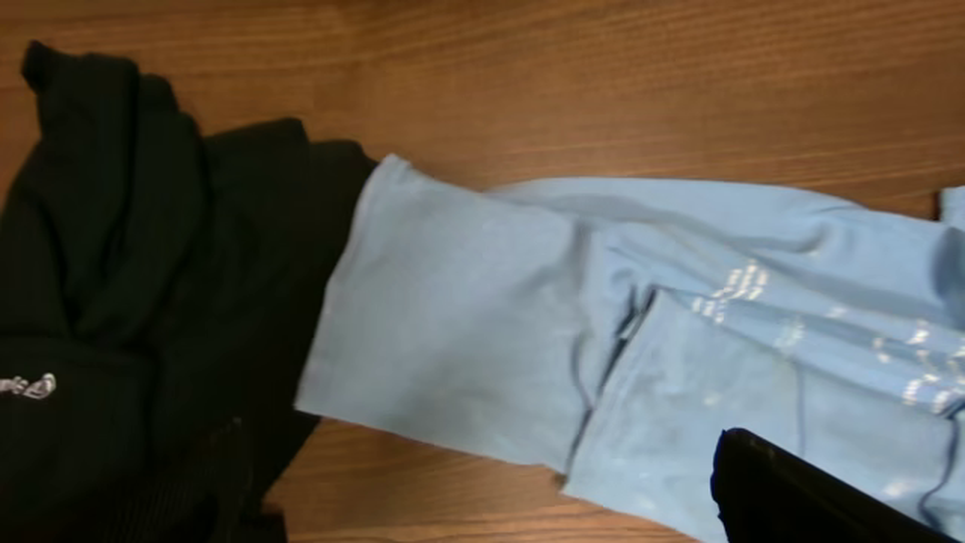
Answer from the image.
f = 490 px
Q1. Of the two upright gridlines in a rule-of-thirds overlay, which one, right or left, is more distant from the black garment near [175, 231]?
A1. right

Q2. If the black garment near [175, 231] were knocked straight sideways toward the closer of the photo's left and right edges, which edge would it head for, left or right?
A2. left

